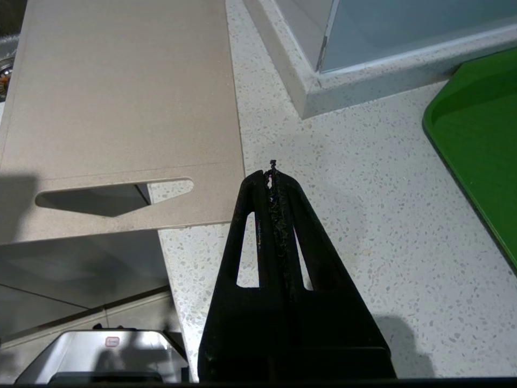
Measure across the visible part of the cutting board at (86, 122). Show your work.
True size ≈ 25.8 cm
Edge pixels: (1, 122), (237, 122)
Size in pixels = 237 − 1 = 236 px
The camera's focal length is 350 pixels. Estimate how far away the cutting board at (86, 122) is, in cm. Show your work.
Depth = focal length × true size / size in pixels = 350 × 25.8 / 236 = 38.3 cm
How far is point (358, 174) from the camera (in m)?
0.353
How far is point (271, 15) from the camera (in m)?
0.383
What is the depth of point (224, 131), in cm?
37.0
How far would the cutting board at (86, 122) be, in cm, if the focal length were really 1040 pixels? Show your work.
Depth = focal length × true size / size in pixels = 1040 × 25.8 / 236 = 113.7 cm
